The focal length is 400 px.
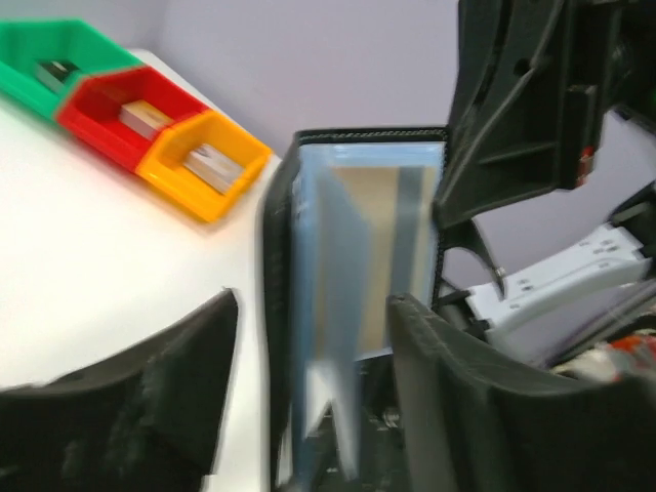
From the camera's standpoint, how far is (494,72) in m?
0.193

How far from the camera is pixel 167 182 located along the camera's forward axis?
1.741ft

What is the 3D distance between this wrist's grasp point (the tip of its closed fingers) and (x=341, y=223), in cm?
3.4

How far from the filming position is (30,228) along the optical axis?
1.379ft

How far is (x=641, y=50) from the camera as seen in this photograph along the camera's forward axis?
0.774 ft

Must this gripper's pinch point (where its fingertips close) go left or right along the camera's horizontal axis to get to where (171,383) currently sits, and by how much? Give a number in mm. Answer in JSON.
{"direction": "left", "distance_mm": 34}

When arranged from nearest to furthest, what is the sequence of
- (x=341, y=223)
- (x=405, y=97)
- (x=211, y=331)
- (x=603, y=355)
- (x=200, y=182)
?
(x=211, y=331)
(x=341, y=223)
(x=200, y=182)
(x=405, y=97)
(x=603, y=355)

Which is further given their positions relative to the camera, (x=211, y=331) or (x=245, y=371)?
(x=245, y=371)

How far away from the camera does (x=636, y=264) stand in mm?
436

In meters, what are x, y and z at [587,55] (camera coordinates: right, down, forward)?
(0.124, -0.094, 0.191)

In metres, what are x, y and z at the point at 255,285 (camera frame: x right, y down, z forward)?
(-0.101, 0.046, 0.540)

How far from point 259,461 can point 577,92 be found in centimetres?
38.5

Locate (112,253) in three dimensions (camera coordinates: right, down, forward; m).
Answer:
(-0.248, 0.003, 0.452)

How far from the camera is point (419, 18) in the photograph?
2.183 feet

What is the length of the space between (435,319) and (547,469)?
5.3 centimetres

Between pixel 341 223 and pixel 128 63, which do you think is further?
pixel 128 63

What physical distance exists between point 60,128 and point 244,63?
389mm

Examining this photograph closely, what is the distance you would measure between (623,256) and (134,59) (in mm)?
727

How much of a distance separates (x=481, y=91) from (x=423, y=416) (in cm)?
15.4

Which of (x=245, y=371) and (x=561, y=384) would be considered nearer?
(x=561, y=384)

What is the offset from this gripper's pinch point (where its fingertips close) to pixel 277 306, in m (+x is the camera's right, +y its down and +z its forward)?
(-0.016, 0.004, 0.017)

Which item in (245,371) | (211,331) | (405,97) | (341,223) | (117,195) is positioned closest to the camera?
(211,331)

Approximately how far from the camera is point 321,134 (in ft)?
0.543

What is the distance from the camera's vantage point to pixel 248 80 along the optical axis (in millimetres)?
818

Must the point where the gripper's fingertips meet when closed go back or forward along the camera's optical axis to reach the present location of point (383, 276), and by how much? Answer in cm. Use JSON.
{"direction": "forward", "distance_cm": 3.2}

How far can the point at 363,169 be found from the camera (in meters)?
0.165

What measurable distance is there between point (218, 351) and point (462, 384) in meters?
0.086
